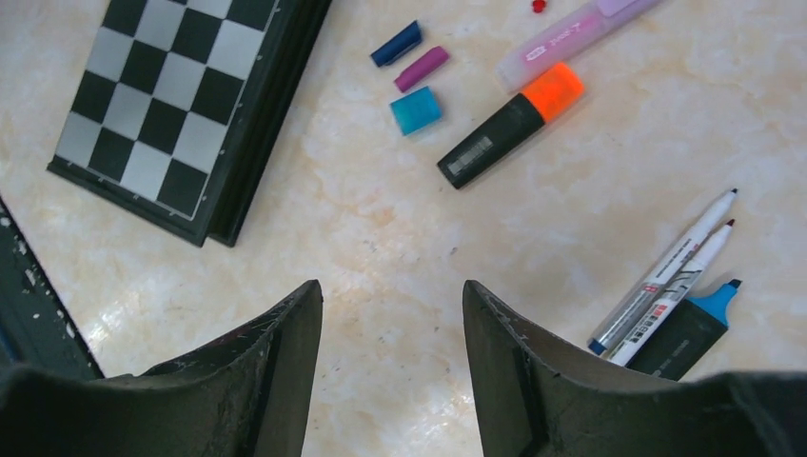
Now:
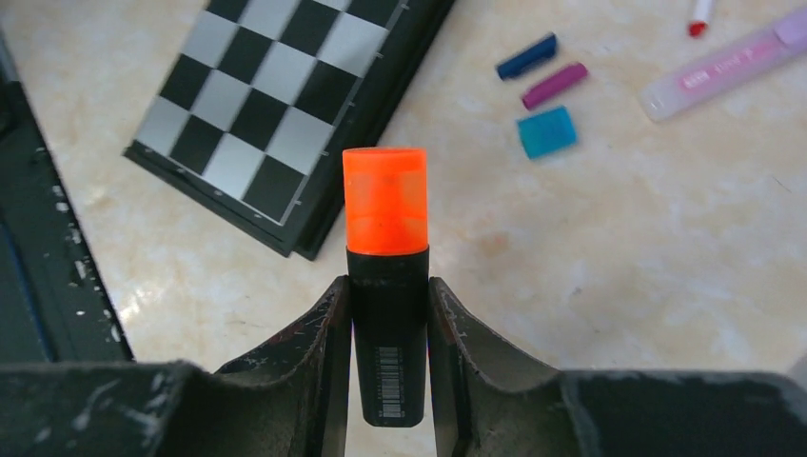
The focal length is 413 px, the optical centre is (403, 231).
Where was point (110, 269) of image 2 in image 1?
[58, 274]
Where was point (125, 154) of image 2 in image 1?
[49, 169]
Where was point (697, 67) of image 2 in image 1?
[537, 41]
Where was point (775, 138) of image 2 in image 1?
[608, 99]
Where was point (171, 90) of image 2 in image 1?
[82, 106]
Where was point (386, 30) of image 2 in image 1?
[263, 33]
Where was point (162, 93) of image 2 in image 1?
[74, 109]
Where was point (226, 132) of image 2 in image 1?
[135, 141]
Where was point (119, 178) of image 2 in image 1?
[52, 190]
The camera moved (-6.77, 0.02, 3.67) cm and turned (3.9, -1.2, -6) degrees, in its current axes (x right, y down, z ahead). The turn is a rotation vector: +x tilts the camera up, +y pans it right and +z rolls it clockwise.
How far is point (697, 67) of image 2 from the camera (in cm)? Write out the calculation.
Match in image 1: (537, 41)
Lens distortion: small
Without the rotation = (537, 41) rotated by (-3.9, 1.2, 6) degrees = (560, 88)
Shift in x = 560 − 697 = -137 px
Pixels from centre = 560 − 403 = 157 px
Depth = (focal length × move right − pixels from centre × move ahead) / shift = (413 × (-6.77) − 157 × 3.67) / (-137) = (-2796.01 − 576.19) / (-137) = -3372.2 / (-137) = 24.6 cm
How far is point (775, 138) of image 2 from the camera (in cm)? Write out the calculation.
Match in image 1: (608, 99)
Lens distortion: small
Without the rotation = (608, 99) rotated by (-3.9, 1.2, 6) degrees = (626, 150)
Shift in x = 626 − 775 = -149 px
Pixels from centre = 626 − 403 = 223 px
Depth = (focal length × move right − pixels from centre × move ahead) / shift = (413 × (-6.77) − 223 × 3.67) / (-149) = (-2796.01 − 818.41) / (-149) = -3614.42 / (-149) = 24.3 cm
